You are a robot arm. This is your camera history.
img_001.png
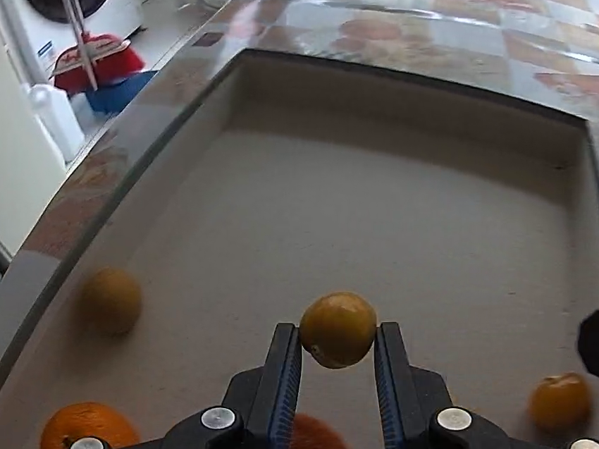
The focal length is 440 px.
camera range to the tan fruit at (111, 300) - 154mm
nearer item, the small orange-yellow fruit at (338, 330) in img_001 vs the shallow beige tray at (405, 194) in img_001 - the small orange-yellow fruit
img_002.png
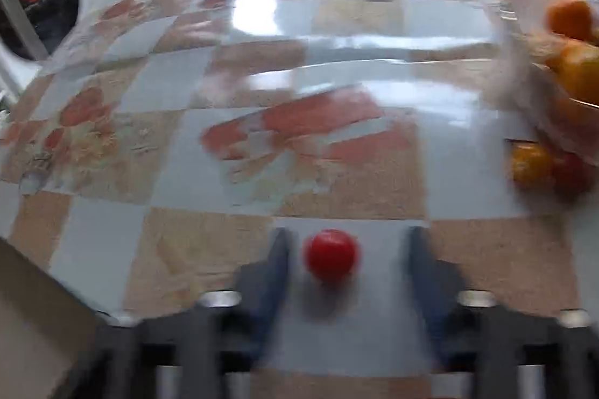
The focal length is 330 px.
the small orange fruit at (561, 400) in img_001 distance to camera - 129mm
